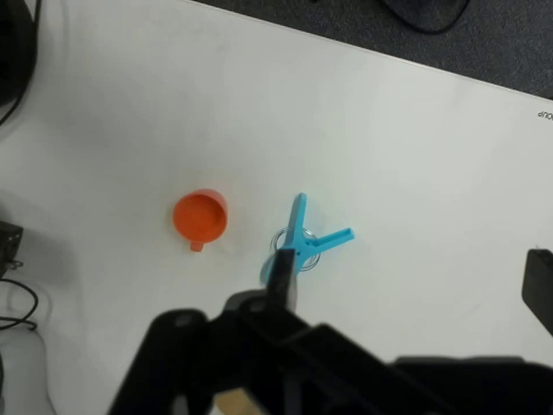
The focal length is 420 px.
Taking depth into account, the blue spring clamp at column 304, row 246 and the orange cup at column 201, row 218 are 120 millimetres apart.
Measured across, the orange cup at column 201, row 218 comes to 61 millimetres.
